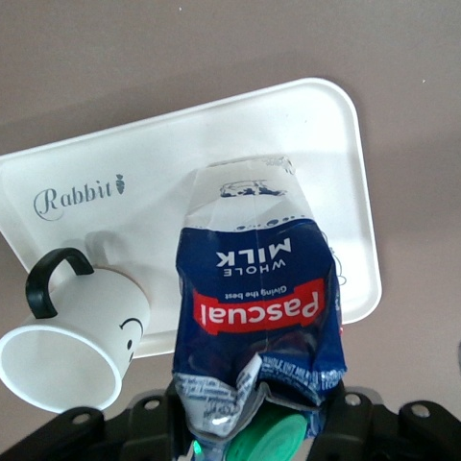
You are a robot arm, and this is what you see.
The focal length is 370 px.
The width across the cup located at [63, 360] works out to 3.1 inches.
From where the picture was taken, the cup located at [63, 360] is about 12.2 inches away.
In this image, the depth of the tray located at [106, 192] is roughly 11.9 inches.
